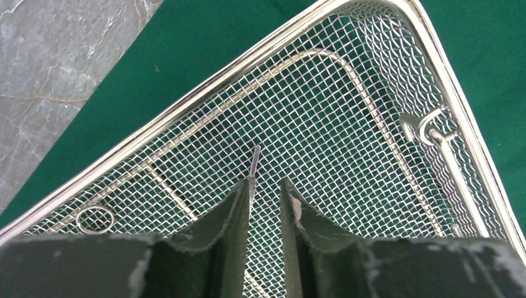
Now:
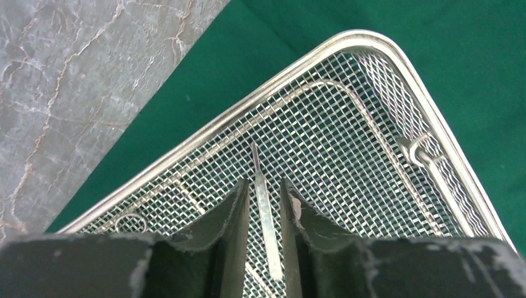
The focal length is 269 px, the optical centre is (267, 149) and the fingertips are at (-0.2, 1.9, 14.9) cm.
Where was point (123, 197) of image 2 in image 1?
[82, 186]
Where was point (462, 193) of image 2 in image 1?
[474, 177]
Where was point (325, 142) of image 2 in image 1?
[317, 121]
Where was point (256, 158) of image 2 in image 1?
[240, 139]
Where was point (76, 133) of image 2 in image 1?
[18, 112]
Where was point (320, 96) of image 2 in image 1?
[312, 68]
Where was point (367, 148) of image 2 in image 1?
[362, 127]
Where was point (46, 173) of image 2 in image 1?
out of view
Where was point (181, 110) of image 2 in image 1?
[149, 84]
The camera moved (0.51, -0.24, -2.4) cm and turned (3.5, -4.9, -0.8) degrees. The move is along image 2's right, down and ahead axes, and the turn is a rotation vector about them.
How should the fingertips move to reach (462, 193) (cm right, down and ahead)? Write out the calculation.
Match in image 1: (474, 177)
Lens distortion: small
Without the rotation = (474, 177) rotated by (-3.5, 4.9, 0.8) degrees = (515, 200)
Shift in x = 515 - 462 = 53 px
Pixels from centre = 515 - 267 = 248 px
Depth = (focal length * move right - pixels from centre * move ahead) / shift = (269 * 0.51 - 248 * (-2.4)) / 53 = (137.19 - (-595.2)) / 53 = 732.39 / 53 = 13.8 cm
Right of the camera = (x - centre x) * depth / focal length = (462 - 267) * 13.8 / 269 = 10.0 cm
Down from the camera = (y - centre y) * depth / focal length = (193 - 149) * 13.8 / 269 = 2.3 cm
Offset = (right, down, depth) - fingertips = (10.0, 2.3, 13.8) - (-0.2, 1.9, 14.9) = (10.2, 0.4, -1.1) cm
Would the fingertips close on that exact spot? no
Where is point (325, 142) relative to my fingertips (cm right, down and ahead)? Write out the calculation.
Match in image 1: (317, 121)
Lens distortion: small
Without the rotation = (317, 121) rotated by (-3.5, 4.9, 0.8) degrees = (341, 138)
Shift in x = 341 - 325 = 16 px
Pixels from centre = 341 - 267 = 74 px
Depth = (focal length * move right - pixels from centre * move ahead) / shift = (269 * 0.51 - 74 * (-2.4)) / 16 = (137.19 - (-177.6)) / 16 = 314.79 / 16 = 19.7 cm
Right of the camera = (x - centre x) * depth / focal length = (325 - 267) * 19.7 / 269 = 4.2 cm
Down from the camera = (y - centre y) * depth / focal length = (142 - 149) * 19.7 / 269 = -0.5 cm
Offset = (right, down, depth) - fingertips = (4.2, -0.5, 19.7) - (-0.2, 1.9, 14.9) = (4.4, -2.4, 4.8) cm
Would the fingertips close on that exact spot? no
